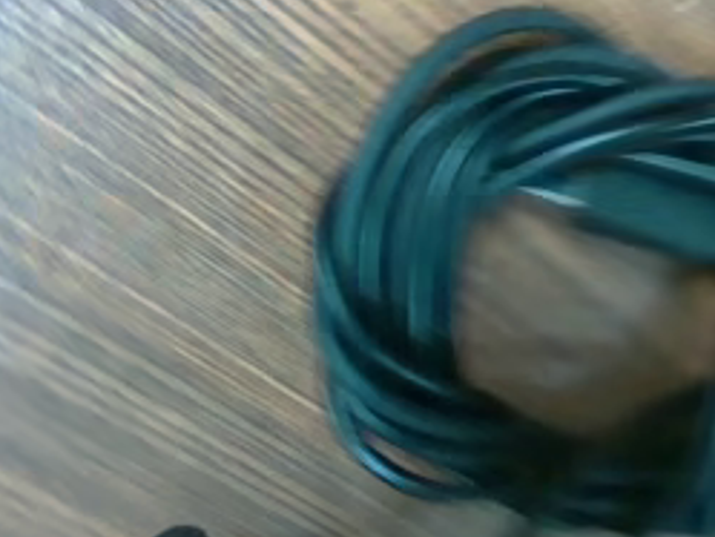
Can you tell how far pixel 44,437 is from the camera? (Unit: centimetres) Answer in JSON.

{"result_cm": 15.8}

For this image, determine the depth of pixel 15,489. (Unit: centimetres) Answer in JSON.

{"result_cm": 15.9}

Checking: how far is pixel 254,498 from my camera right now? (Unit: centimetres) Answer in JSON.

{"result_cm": 16.6}

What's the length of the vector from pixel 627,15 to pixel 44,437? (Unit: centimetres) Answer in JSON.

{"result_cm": 11.8}

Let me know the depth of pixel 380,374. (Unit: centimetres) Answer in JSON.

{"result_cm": 15.7}

